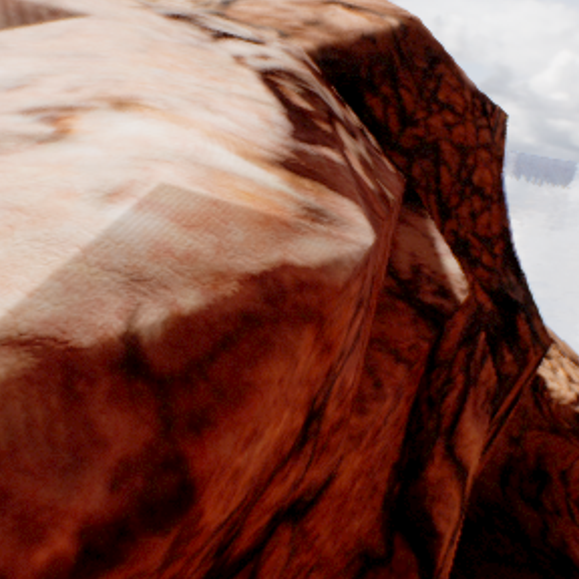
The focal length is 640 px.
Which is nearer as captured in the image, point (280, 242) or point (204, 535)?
point (204, 535)

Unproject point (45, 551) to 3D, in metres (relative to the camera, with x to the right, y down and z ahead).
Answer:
(-0.89, 0.95, 2.36)

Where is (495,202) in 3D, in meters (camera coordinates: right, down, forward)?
(2.95, -1.31, 9.56)

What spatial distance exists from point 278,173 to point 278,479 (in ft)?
6.05

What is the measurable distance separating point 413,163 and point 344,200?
4474 mm

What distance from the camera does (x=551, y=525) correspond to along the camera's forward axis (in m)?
14.6

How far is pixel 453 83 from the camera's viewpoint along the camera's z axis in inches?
381

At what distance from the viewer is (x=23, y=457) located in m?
2.37

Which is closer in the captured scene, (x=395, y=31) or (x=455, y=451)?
(x=455, y=451)

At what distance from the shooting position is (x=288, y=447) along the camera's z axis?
3.71m

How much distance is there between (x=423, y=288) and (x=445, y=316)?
374 millimetres

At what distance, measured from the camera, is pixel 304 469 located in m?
4.22

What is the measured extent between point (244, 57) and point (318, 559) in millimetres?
4786

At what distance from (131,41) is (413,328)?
3.85 meters

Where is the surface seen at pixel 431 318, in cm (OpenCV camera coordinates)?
(137, 26, 654)

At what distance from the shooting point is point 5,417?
7.80 feet

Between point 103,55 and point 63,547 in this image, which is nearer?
point 63,547

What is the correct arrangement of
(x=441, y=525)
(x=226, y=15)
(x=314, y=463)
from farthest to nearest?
(x=226, y=15)
(x=441, y=525)
(x=314, y=463)

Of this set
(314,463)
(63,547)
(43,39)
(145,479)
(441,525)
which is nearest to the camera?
(63,547)

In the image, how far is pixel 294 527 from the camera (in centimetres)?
494

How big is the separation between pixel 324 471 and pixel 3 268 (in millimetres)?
3047

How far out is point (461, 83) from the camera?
32.3 feet

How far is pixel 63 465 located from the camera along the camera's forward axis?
7.99ft
